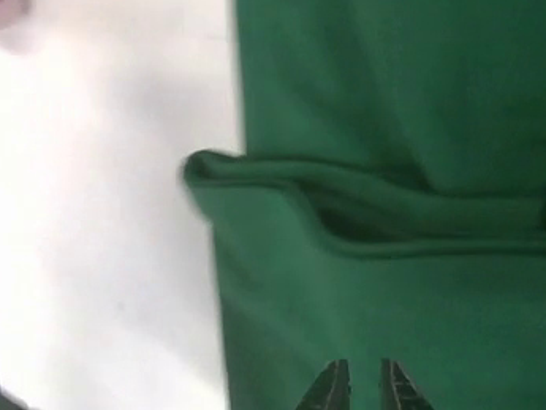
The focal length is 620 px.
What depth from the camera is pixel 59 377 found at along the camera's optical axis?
22.07 inches

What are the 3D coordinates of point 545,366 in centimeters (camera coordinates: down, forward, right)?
(5.0, 18.1, 8.6)

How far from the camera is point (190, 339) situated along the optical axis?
36.1cm

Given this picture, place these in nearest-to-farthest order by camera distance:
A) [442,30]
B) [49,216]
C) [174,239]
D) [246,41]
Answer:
[442,30] → [246,41] → [174,239] → [49,216]

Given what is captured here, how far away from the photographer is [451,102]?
168mm

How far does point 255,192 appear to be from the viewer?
0.731ft

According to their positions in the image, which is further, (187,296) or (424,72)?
(187,296)

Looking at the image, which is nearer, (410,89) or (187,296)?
(410,89)

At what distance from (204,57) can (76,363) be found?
0.325 m

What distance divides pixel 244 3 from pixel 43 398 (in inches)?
20.34

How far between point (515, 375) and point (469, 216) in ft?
0.185

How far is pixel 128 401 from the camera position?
1.489 feet

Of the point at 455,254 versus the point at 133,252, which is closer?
the point at 455,254

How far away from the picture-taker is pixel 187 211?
330 mm

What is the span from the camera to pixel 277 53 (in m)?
0.217

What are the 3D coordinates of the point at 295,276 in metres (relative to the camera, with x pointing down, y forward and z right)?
(0.026, 0.226, 0.008)

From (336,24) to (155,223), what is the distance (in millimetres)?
192

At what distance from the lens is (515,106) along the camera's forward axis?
16.0cm

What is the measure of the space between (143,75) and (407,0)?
7.56 inches

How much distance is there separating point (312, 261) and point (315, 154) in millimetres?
36

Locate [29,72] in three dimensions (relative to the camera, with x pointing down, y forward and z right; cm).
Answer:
(-8.4, 43.9, -15.5)

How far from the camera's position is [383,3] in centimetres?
17.5

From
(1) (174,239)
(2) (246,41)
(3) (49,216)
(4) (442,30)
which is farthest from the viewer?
(3) (49,216)
